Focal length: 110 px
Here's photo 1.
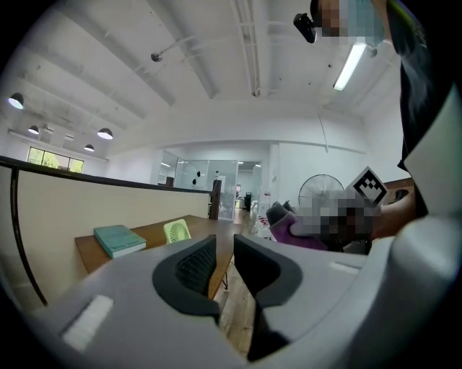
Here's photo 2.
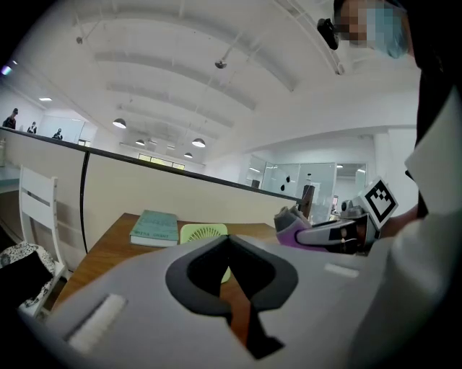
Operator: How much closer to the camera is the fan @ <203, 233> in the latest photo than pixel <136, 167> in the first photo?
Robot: 2.83 meters
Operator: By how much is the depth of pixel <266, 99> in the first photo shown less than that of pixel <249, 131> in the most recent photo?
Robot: 1.06 meters
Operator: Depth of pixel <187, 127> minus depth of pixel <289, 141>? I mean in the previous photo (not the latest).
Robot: ~0.64 meters
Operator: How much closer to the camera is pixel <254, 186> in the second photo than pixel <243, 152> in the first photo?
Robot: 1.31 meters
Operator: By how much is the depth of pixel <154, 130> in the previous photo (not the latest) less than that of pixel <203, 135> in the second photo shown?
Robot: 1.90 meters
